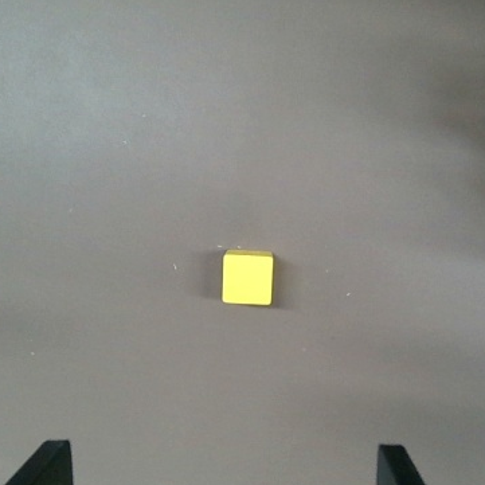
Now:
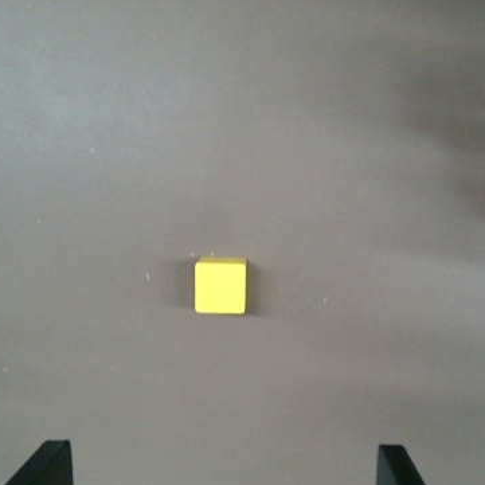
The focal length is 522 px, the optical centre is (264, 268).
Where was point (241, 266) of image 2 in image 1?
[268, 259]
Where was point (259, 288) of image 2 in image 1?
[285, 280]
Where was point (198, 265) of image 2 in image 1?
[226, 256]
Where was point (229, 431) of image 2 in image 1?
[249, 421]
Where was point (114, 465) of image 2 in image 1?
[136, 450]
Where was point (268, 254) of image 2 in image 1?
[294, 248]
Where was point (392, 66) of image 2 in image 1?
[422, 67]
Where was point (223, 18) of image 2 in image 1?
[257, 15]
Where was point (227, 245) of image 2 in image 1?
[255, 238]
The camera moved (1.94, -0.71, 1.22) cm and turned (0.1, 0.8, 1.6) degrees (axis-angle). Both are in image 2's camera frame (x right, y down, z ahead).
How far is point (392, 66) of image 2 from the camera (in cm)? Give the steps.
In image 1: (422, 67)
Lens distortion: small
Corrected for the turn = (422, 67) rotated by (-0.1, -0.8, -1.6) degrees = (408, 65)
Parallax in x = 408 - 392 = 16 px
Pixels from centre = 408 - 264 = 144 px
Depth = (focal length × move right - pixels from centre × move ahead) / parallax = (522 × 1.94 - 144 × 1.22) / 16 = (1012.68 - 175.68) / 16 = 837 / 16 = 52.3 cm
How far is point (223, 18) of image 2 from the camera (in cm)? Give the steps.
In image 1: (257, 15)
Lens distortion: small
Corrected for the turn = (257, 15) rotated by (-0.1, -0.8, -1.6) degrees = (243, 16)
Parallax in x = 243 - 223 = 20 px
Pixels from centre = 243 - 264 = -21 px
Depth = (focal length × move right - pixels from centre × move ahead) / parallax = (522 × 1.94 - (-21) × 1.22) / 20 = (1012.68 - (-25.62)) / 20 = 1038.3 / 20 = 51.9 cm
